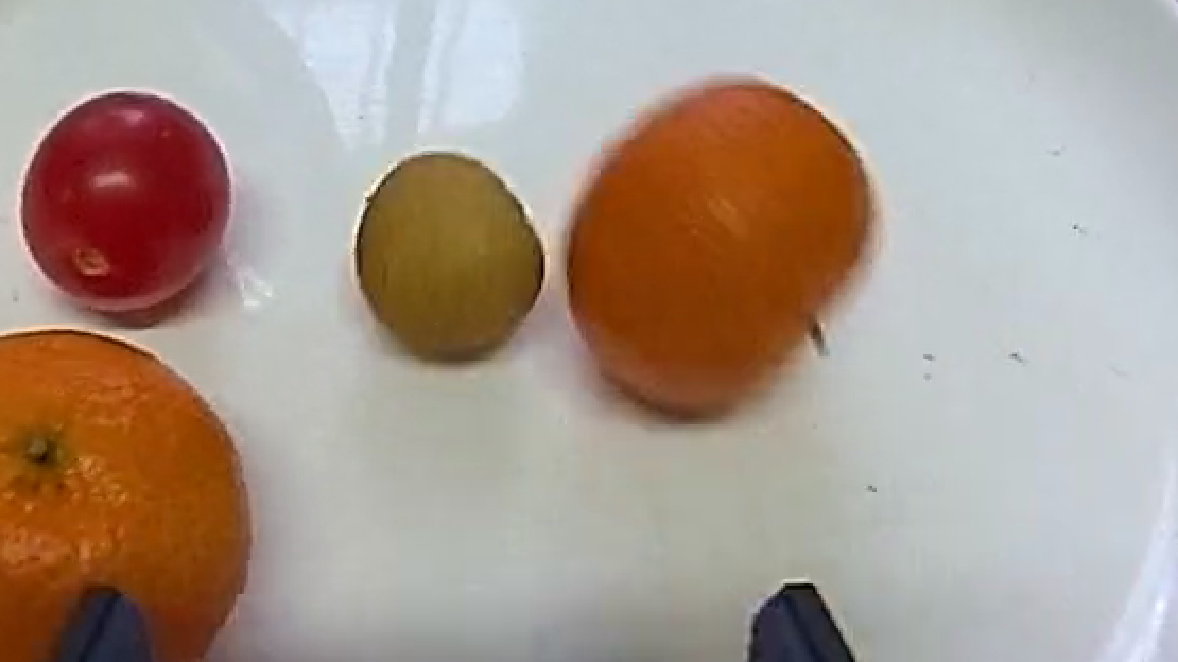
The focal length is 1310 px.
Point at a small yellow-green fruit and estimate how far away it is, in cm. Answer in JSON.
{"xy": [451, 257], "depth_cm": 17.6}
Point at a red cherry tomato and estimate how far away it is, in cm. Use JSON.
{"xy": [128, 198], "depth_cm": 17.1}
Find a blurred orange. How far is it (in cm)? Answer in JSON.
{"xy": [716, 247], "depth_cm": 16.3}
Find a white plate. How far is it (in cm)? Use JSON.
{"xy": [1147, 512], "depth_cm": 17.6}
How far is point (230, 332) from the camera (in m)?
0.189
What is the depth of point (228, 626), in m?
0.163
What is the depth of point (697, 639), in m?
0.167
